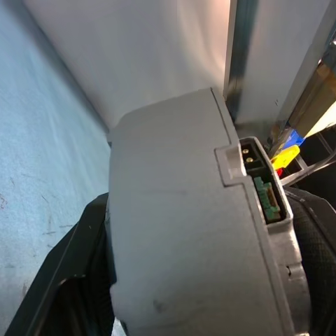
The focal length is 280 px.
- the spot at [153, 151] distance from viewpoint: 7.2 cm
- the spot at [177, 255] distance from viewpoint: 6.1 cm
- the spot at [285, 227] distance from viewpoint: 6.6 cm
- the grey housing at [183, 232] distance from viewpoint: 6.2 cm
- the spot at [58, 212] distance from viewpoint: 24.3 cm
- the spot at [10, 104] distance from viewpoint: 24.8 cm
